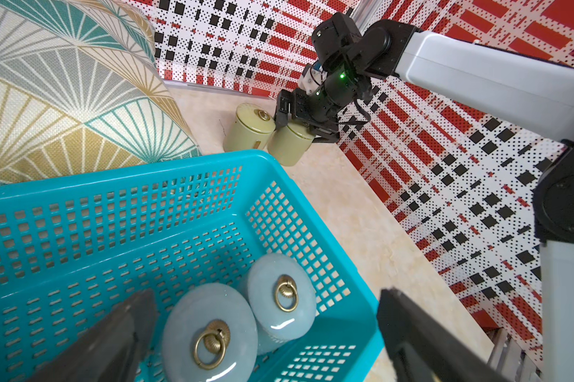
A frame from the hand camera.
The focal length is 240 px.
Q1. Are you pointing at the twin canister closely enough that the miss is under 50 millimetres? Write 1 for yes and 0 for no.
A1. 0

